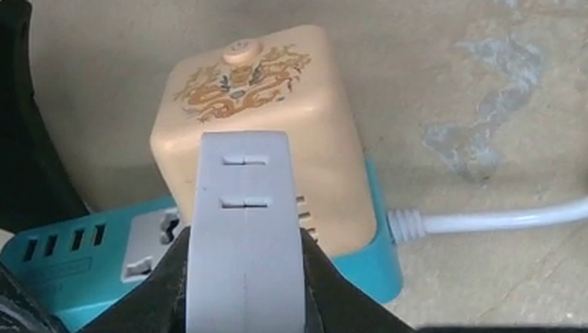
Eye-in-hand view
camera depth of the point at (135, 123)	11.3 inches
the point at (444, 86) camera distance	10.1 inches
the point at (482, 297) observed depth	10.7 inches
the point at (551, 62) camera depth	9.7 inches
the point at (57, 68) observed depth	11.4 inches
